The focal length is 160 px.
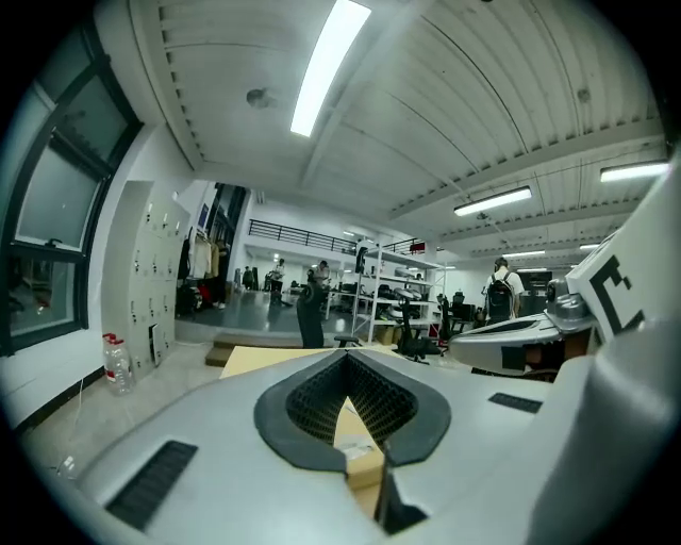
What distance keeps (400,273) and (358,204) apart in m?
1.512

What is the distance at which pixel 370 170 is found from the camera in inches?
79.81

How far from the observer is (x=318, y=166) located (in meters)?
2.056

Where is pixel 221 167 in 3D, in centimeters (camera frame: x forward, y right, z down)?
(192.3, -191.6, -164.7)

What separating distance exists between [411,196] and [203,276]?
153.22 inches

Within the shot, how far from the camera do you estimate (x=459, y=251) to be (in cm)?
429.5

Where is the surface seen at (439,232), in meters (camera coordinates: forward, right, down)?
(3.737, 2.491, -1.012)

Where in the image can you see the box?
(362, 452)

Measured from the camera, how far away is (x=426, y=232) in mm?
3650

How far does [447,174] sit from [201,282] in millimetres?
4624

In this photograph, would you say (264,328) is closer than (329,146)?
No

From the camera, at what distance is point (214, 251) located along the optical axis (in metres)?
2.612

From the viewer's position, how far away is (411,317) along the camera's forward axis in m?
3.122

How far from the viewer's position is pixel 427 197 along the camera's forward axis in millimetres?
2328

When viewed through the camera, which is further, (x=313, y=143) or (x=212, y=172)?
(x=212, y=172)

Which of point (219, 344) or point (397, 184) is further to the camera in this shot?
point (397, 184)

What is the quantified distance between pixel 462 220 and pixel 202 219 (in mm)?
5296

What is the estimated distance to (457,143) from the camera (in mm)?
1244
